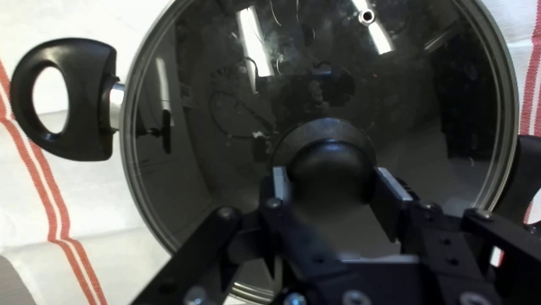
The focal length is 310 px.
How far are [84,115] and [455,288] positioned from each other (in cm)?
23.5

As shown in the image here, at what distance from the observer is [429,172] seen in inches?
8.63

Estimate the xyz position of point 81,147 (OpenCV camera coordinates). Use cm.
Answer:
(-13.7, -0.4, 22.5)

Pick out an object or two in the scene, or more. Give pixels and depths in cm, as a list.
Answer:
- pot handle [85, 101]: 21.6 cm

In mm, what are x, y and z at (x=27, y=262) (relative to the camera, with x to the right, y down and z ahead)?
(-303, 136, 387)

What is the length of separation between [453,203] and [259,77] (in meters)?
0.164

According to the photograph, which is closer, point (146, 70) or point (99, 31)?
point (146, 70)

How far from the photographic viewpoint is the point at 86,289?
0.401m

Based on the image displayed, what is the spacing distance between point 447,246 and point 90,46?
234mm

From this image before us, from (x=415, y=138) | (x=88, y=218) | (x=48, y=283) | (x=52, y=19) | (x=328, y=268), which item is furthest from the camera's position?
(x=48, y=283)

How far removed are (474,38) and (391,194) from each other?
131 millimetres

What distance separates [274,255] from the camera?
0.113 m

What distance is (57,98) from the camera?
1.023ft

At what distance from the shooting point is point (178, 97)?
20.5 centimetres

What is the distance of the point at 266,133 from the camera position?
20.9 centimetres

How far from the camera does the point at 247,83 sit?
0.658 ft

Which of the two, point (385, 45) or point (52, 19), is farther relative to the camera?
point (52, 19)

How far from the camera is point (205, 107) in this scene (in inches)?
8.14
